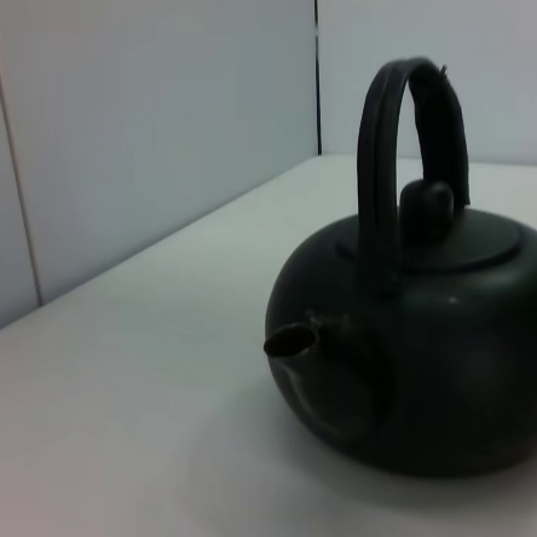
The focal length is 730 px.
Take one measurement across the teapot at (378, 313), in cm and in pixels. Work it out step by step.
Real span ~ 12.0 cm
Opposite edges: (276, 382), (517, 222)
Span in pixels = sqrt((517 - 276)**2 + (382 - 222)**2) = 289 px
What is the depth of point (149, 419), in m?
0.351
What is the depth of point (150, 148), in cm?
55.8
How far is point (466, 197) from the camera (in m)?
0.332
